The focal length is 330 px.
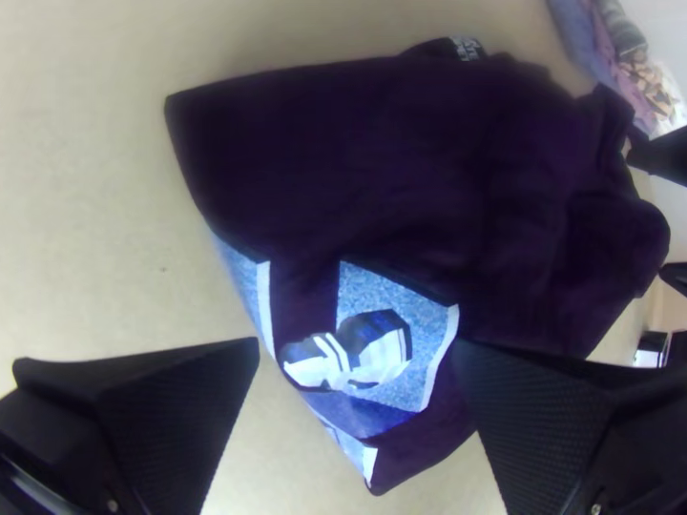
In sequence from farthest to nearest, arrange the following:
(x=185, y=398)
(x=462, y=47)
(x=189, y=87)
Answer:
(x=462, y=47) > (x=189, y=87) > (x=185, y=398)

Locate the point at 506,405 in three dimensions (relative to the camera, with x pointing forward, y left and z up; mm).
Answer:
(68, -40, -36)

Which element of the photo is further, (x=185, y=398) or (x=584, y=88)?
(x=584, y=88)

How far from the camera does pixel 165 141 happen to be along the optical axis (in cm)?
12.7

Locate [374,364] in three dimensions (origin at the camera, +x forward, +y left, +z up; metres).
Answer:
(0.106, -0.010, -0.036)

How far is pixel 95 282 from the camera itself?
11.3 cm

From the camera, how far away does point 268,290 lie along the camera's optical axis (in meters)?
0.105

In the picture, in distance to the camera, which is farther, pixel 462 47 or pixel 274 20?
pixel 462 47

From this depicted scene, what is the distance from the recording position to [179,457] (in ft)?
0.200

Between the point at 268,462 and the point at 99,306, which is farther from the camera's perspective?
the point at 268,462

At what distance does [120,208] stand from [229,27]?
0.110 m

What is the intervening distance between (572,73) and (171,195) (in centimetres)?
46.0

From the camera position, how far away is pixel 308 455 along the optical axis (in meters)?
0.150

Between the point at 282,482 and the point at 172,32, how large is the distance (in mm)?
244

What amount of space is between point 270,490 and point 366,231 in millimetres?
143

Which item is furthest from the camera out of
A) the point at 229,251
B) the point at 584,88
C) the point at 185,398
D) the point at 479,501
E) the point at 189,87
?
the point at 584,88

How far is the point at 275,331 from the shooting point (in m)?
0.109

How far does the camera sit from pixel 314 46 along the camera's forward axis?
158 mm

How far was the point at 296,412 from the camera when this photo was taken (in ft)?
0.488

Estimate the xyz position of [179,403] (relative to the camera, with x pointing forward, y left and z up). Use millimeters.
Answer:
(64, 38, -33)

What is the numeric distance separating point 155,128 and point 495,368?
6.34 inches

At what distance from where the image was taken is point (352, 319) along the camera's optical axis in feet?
0.356

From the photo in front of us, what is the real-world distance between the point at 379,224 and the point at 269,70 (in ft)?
0.337
